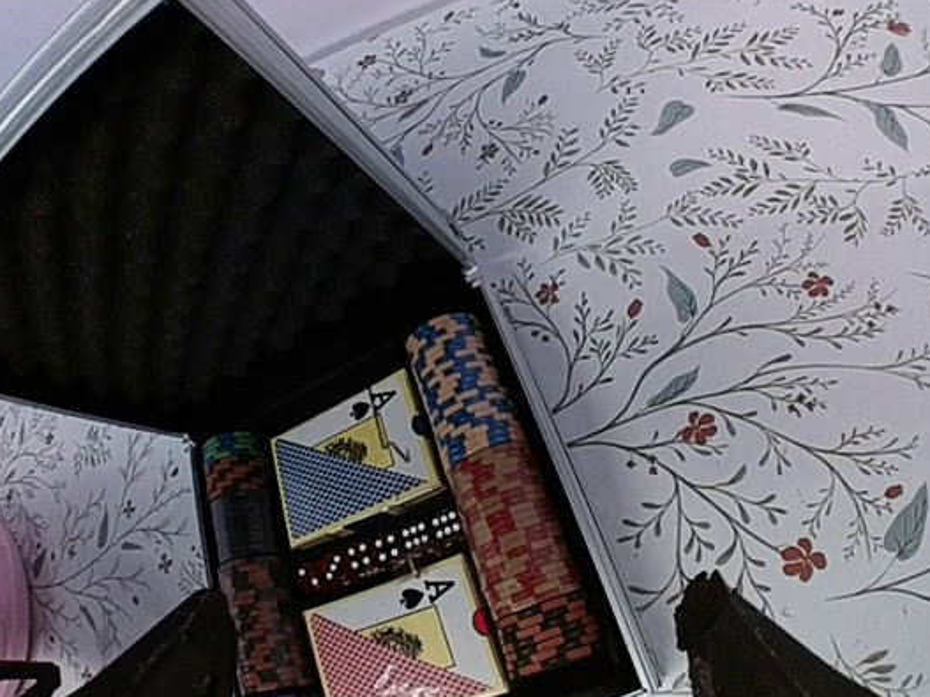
Give the horizontal offset in the image from the fingertips to the lid seen at x=166, y=214. A rough figure will do. -> For the lid seen at x=166, y=214: 4 inches to the left.
How far is it, along the gripper's heading, from the fingertips to the lid seen at x=166, y=214? A rough figure will do. -> The lid seen at x=166, y=214: 5 inches.
